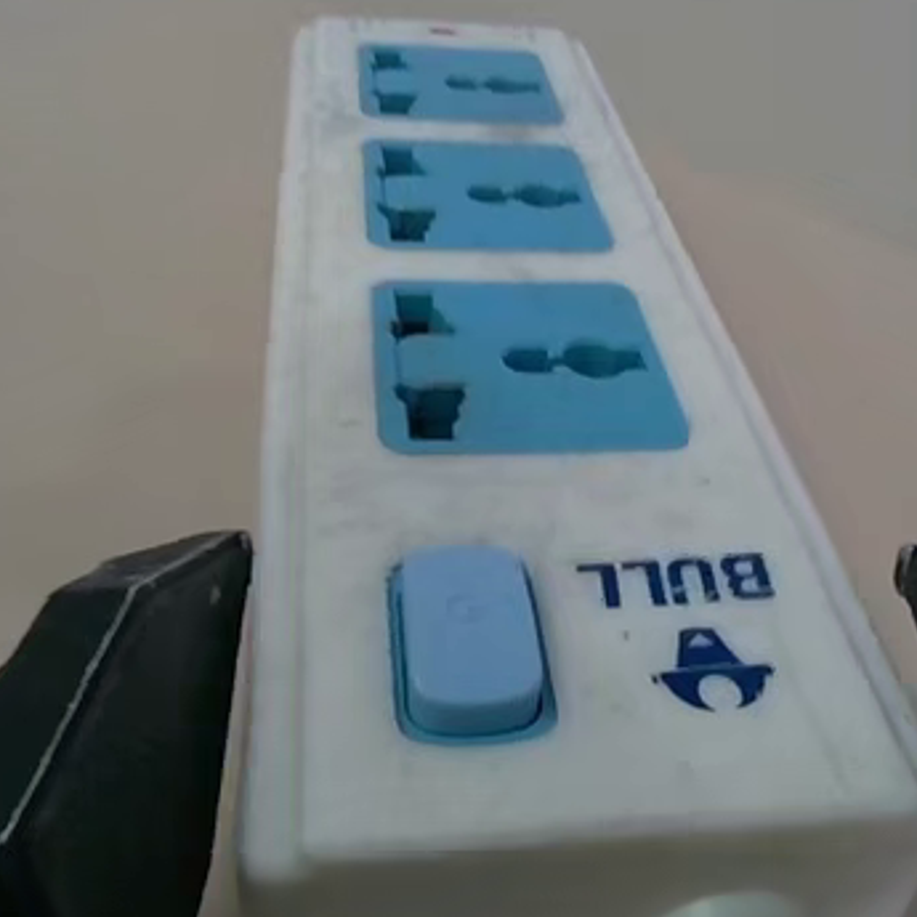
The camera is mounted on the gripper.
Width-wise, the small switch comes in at 1.3 centimetres.
